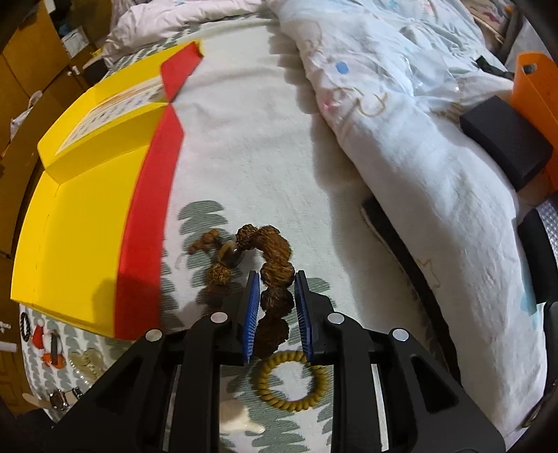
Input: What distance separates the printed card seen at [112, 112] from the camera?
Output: 25.3 centimetres.
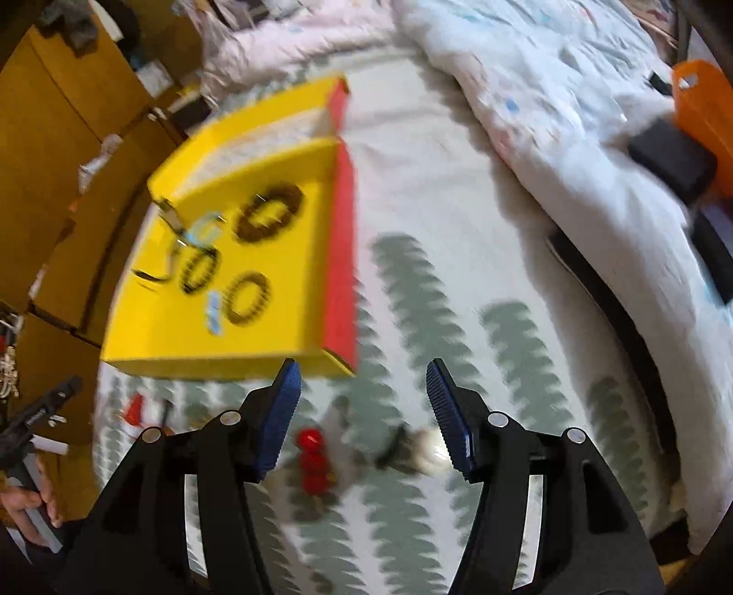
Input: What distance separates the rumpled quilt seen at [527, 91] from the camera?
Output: 25.2 centimetres.
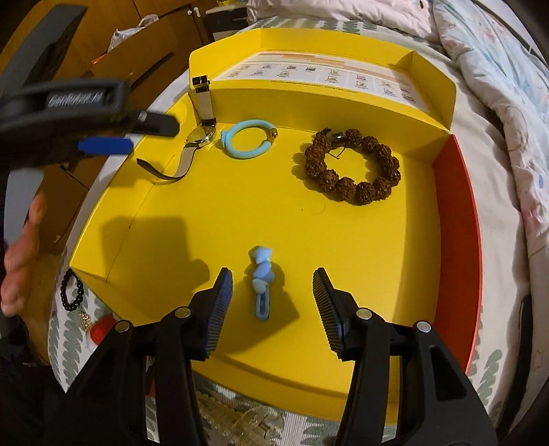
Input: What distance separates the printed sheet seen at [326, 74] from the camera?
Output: 22.2 centimetres.
